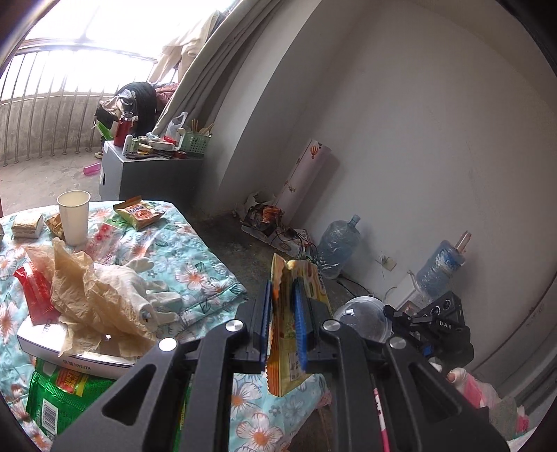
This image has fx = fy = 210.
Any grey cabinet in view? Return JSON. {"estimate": true}
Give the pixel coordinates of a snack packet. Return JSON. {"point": [139, 212]}
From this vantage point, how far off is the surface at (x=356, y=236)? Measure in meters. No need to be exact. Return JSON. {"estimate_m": 1.5}
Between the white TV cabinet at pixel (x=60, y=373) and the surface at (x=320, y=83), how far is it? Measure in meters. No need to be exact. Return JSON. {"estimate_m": null}
